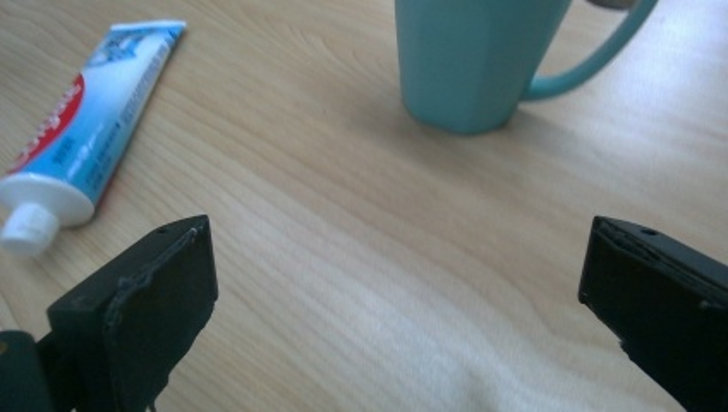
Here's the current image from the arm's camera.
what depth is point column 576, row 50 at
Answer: 26.1 cm.
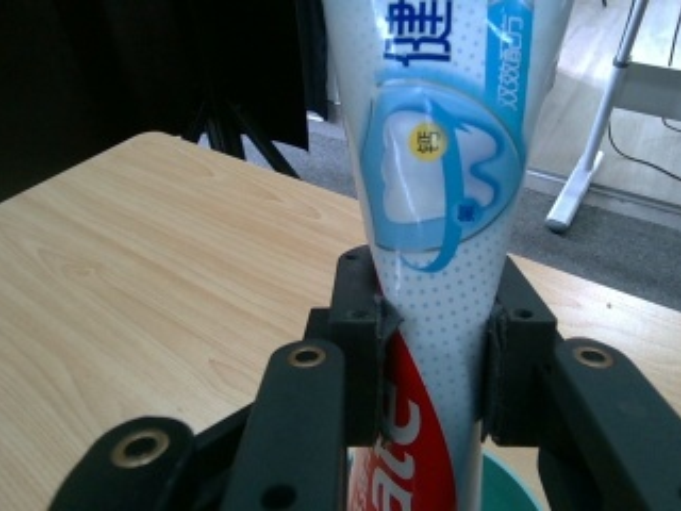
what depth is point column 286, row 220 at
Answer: 44.1 cm.
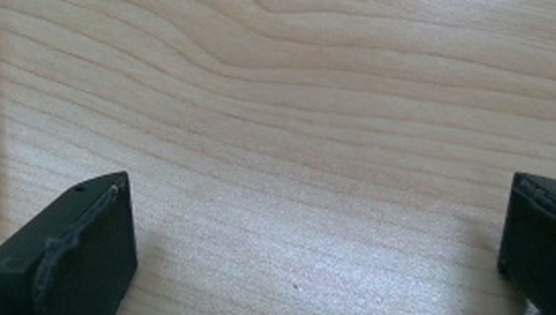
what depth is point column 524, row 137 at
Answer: 11.8 cm.
